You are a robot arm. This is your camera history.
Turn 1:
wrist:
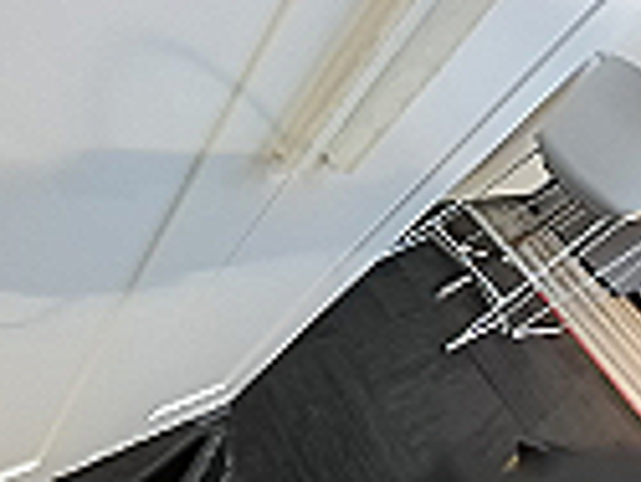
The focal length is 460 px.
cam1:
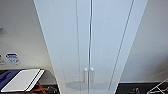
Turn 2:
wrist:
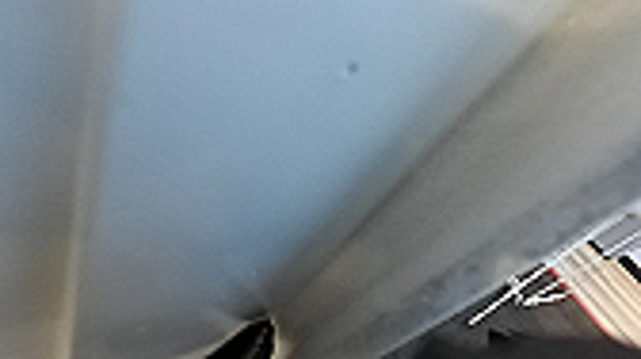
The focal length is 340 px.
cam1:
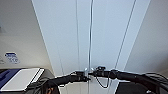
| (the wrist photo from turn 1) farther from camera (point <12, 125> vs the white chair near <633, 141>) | The white chair near <633, 141>. |
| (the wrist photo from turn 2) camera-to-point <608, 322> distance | 85 inches. |
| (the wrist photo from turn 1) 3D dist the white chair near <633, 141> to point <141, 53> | 62 inches. |
